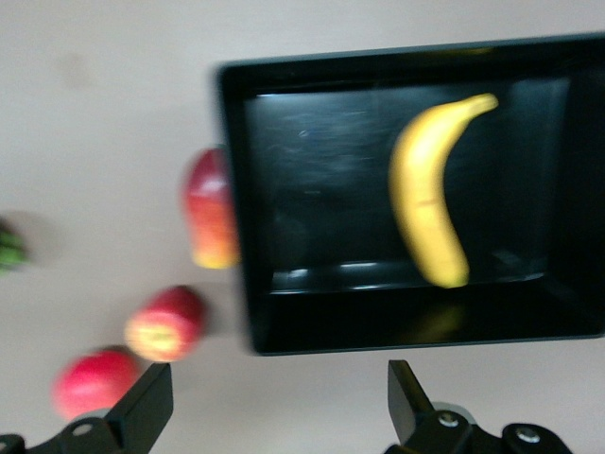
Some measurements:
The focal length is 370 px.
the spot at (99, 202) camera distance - 38.8 centimetres.
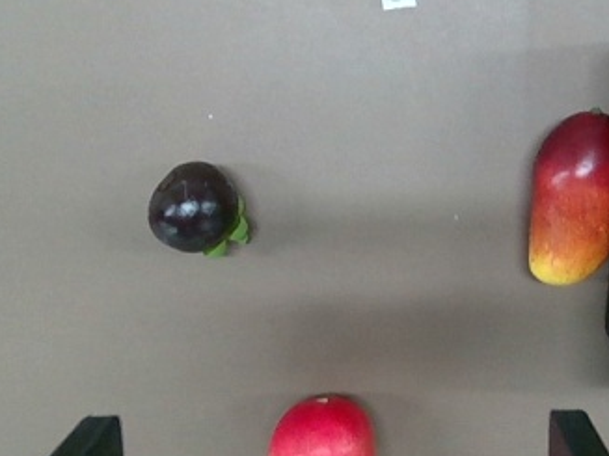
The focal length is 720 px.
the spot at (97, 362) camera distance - 58.2 centimetres.
